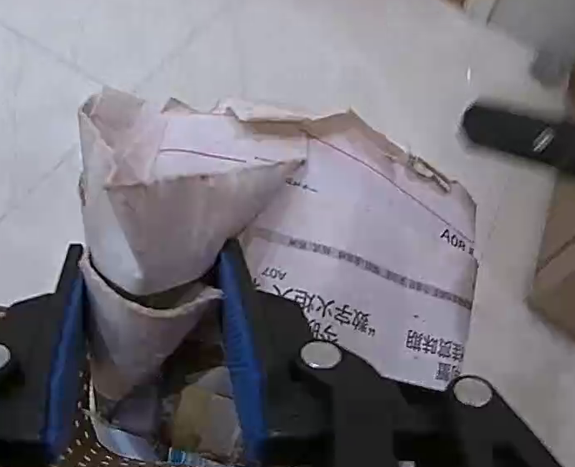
Find the depth of the crumpled torn paper parcel at 280,232. Report lengths in meters. Digits only. Not visible? Then just say "absent".
0.136
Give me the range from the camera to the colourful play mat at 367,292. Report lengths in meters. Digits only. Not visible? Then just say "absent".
absent
